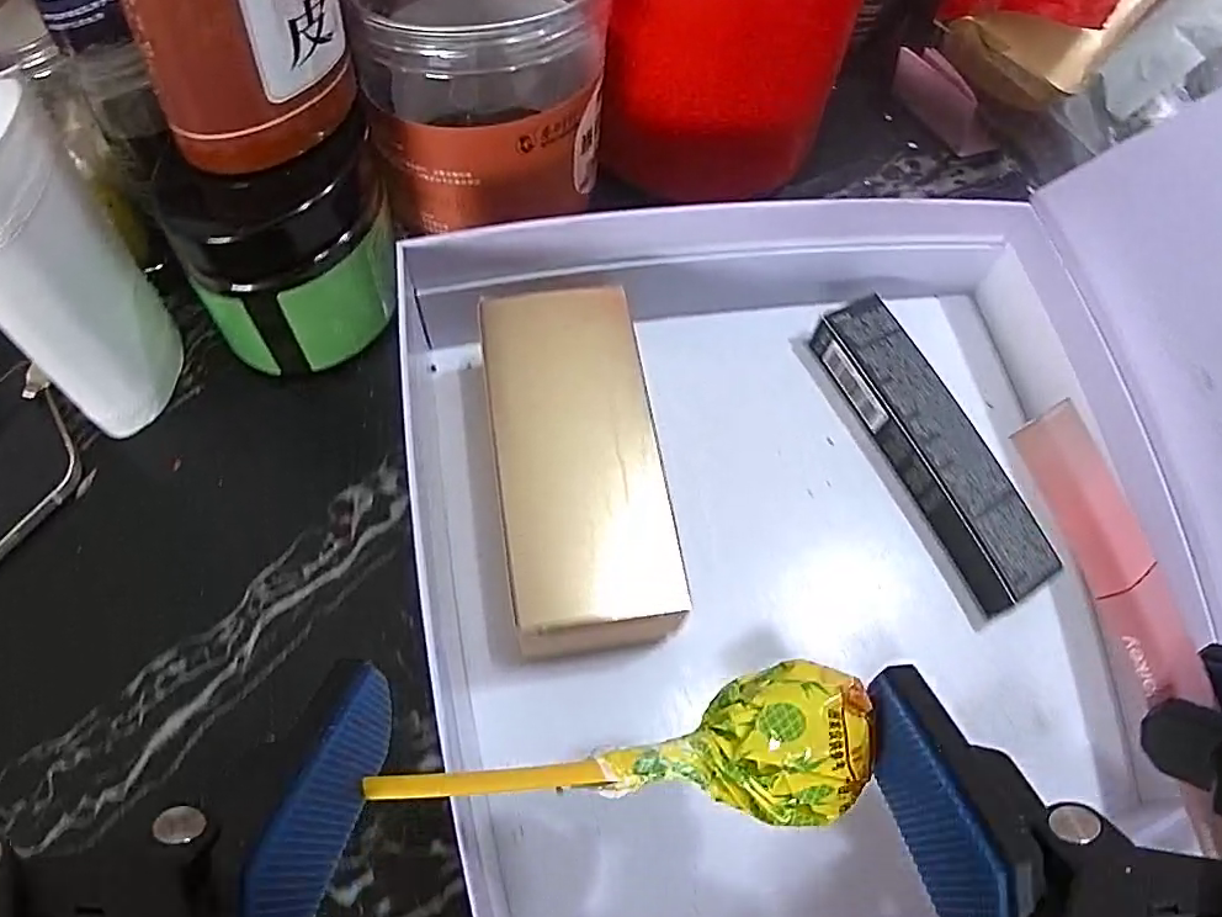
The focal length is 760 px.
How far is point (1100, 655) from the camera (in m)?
0.22
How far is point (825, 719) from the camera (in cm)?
10.1
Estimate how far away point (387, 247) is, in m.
0.23
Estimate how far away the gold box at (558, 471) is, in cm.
19.7
